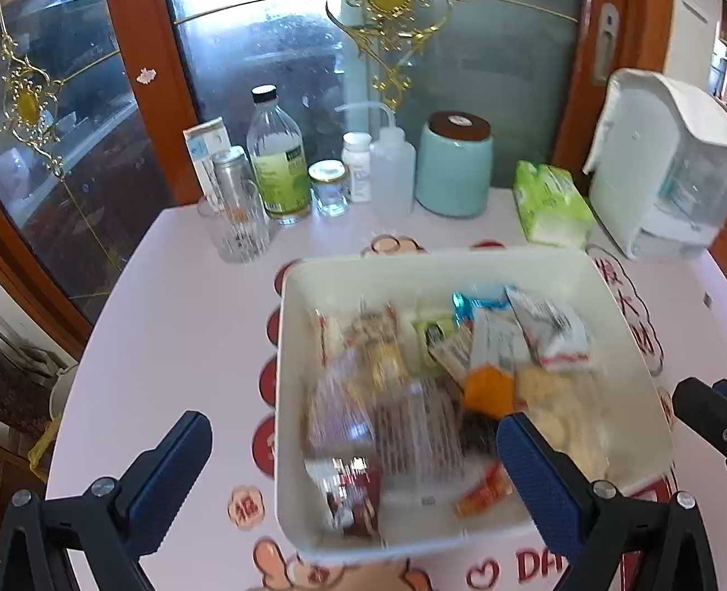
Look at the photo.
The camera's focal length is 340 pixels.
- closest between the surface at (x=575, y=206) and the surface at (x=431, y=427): surface at (x=431, y=427)
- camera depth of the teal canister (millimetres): 417
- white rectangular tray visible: Yes
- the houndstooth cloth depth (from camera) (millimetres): No houndstooth cloth in this image
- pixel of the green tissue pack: (x=549, y=203)
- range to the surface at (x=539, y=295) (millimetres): 365
